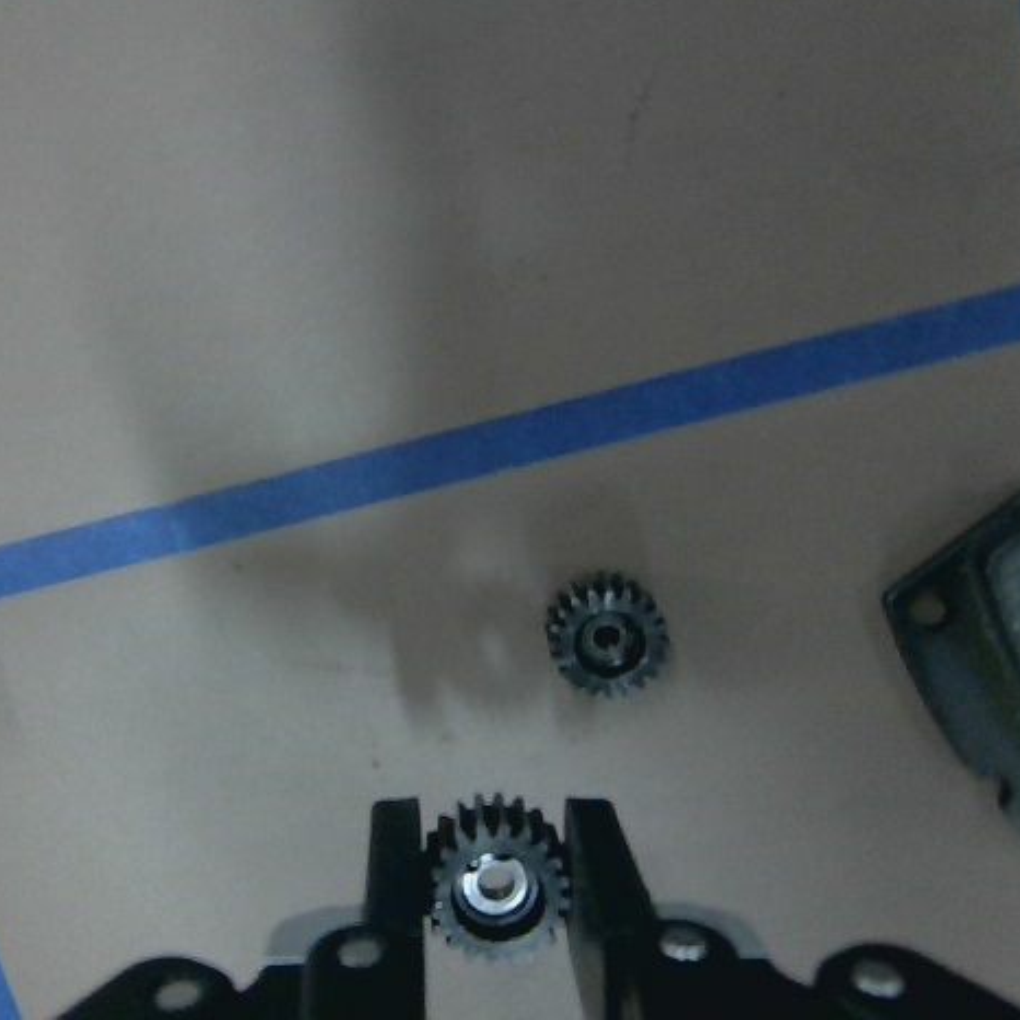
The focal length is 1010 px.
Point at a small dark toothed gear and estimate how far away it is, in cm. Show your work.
Position in the image: (497, 856)
Opposite edges: (432, 877), (565, 877)
Apparent size = 565 - 432 = 133 px
True size ≈ 1.8 cm
Depth = focal length × true size / apparent size = 1010 × 1.8 / 133 = 13.7 cm
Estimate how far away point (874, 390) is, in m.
0.18
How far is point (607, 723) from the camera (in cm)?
19.7
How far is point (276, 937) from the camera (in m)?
0.21
